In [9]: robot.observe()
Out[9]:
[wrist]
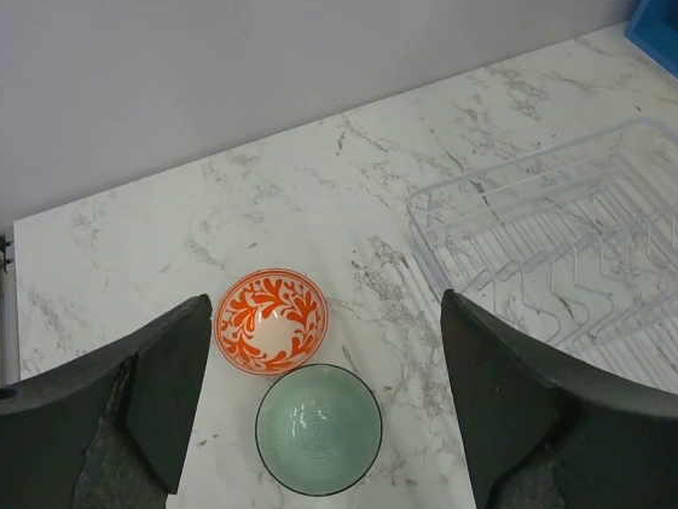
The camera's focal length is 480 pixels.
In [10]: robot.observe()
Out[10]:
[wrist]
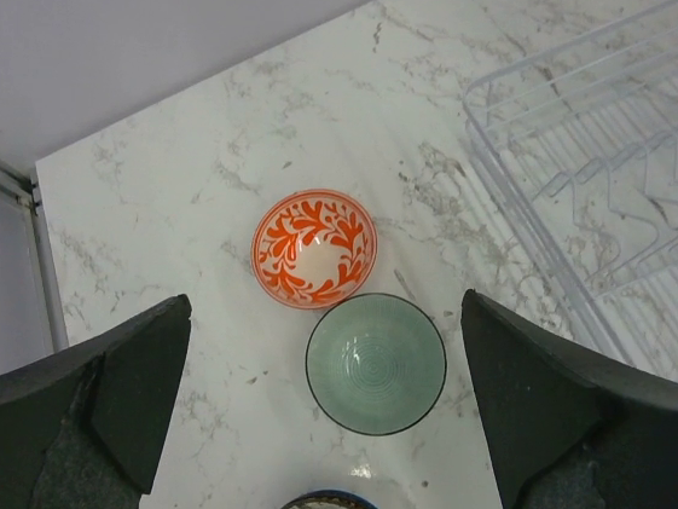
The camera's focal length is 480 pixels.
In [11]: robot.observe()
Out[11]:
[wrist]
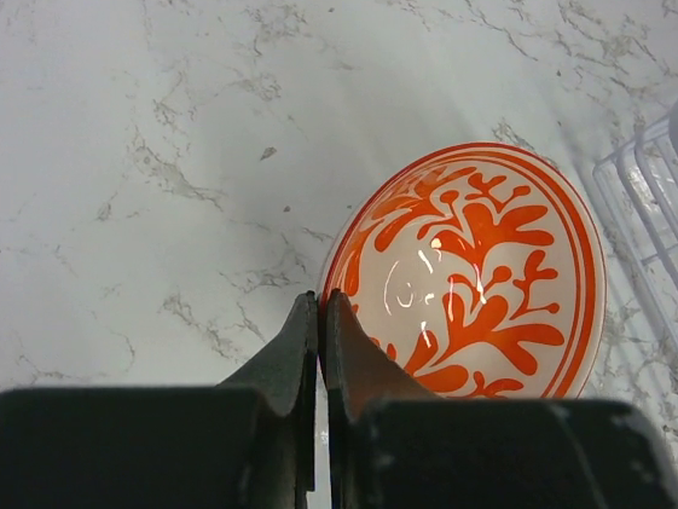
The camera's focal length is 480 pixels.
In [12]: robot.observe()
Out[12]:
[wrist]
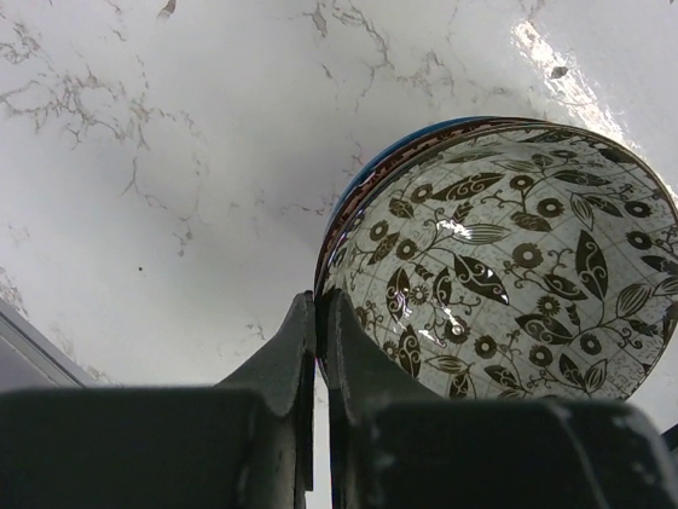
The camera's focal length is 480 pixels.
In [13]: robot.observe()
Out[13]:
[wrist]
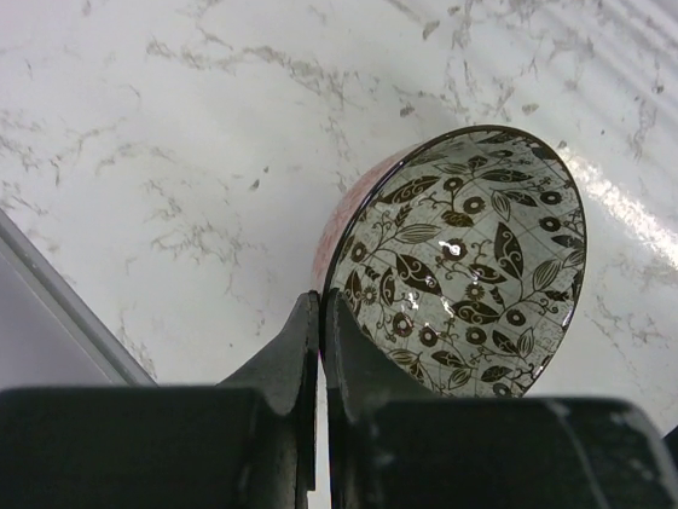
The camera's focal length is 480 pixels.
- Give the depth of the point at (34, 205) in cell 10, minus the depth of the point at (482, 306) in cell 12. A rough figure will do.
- 39 centimeters.
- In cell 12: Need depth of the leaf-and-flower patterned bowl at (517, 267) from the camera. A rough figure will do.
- 20 centimeters.
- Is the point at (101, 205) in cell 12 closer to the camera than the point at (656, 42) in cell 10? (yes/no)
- Yes.
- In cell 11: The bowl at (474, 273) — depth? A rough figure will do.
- 20 centimeters.
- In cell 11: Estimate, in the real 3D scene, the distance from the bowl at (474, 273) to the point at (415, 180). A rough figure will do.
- 6 centimeters.
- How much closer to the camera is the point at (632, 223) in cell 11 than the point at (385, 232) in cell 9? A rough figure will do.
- 29 centimeters.
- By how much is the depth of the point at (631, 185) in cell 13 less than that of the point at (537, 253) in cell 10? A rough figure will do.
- 13 centimeters.
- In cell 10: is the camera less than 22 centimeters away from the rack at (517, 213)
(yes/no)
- No.
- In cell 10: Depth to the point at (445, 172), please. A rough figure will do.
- 49 centimeters.
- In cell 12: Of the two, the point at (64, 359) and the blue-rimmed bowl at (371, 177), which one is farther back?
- The point at (64, 359).
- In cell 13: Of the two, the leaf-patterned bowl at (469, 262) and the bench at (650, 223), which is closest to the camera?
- The leaf-patterned bowl.
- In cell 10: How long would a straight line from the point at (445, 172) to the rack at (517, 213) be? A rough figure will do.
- 8 centimeters.
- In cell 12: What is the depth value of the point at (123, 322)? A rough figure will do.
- 25 centimeters.
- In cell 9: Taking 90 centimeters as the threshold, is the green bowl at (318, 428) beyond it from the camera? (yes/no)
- No.
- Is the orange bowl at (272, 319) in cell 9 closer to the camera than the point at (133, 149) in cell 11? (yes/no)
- No.
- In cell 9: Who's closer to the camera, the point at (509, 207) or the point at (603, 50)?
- The point at (509, 207).
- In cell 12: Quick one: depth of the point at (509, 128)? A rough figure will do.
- 15 centimeters.
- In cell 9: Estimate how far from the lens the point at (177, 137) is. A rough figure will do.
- 63 centimeters.
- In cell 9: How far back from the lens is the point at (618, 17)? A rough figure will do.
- 78 centimeters.
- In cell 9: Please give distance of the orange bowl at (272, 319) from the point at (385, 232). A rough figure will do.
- 18 centimeters.
